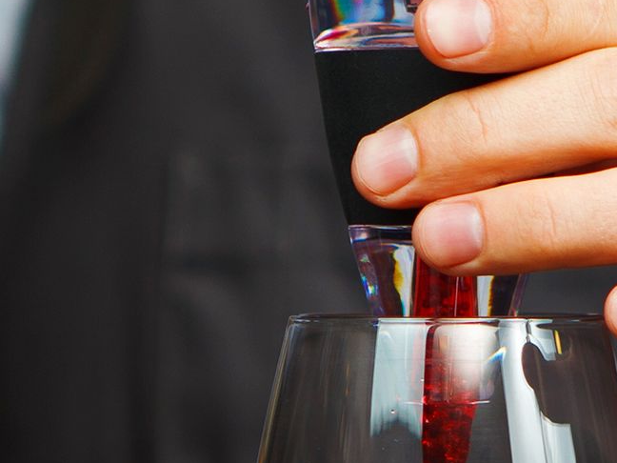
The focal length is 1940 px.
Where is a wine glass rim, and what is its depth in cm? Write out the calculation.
Position in the image: (447, 320)
Edges: (288, 320), (602, 320)
Apparent span = 602 − 288 = 314 px
True span ≈ 5.8 cm
Depth = focal length × true span ÷ apparent span = 1940 × 5.8 ÷ 314 = 35.8 cm
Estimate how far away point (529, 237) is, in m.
0.38
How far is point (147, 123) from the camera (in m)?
0.75
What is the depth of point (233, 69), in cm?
75.2
